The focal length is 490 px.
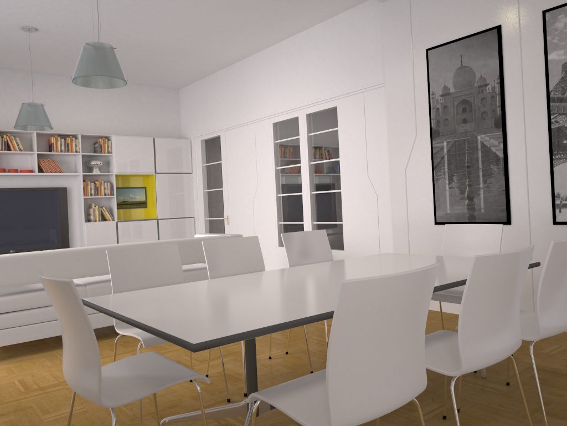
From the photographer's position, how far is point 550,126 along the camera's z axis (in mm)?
4068

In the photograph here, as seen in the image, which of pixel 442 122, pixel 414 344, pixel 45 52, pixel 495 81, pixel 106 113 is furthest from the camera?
pixel 106 113

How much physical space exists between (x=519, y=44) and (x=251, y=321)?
3.71 metres

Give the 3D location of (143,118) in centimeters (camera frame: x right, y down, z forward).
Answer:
(-260, -156, 914)

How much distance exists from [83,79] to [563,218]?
4.19m

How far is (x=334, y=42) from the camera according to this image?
6.24 m

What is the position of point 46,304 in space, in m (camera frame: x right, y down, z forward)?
(-2.01, 0.86, 4.16)

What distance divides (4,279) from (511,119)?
14.7 feet

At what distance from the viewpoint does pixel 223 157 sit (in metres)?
8.41

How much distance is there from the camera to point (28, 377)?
353 centimetres

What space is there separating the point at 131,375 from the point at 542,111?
12.4ft

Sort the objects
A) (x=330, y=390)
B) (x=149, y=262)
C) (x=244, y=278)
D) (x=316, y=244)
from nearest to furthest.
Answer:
(x=330, y=390) → (x=244, y=278) → (x=149, y=262) → (x=316, y=244)

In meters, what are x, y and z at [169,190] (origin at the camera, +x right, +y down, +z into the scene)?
(-2.09, -0.22, 8.99)

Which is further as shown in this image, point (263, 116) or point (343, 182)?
point (263, 116)

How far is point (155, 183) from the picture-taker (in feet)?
29.1

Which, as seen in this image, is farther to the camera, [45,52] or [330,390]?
[45,52]

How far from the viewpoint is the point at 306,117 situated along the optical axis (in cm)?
671

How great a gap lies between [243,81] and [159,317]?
6.34 meters

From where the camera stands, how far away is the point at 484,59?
4489 millimetres

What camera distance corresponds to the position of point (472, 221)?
464 cm

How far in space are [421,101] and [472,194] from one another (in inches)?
43.7

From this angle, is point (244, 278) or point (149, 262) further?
point (149, 262)

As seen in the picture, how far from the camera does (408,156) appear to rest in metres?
5.21
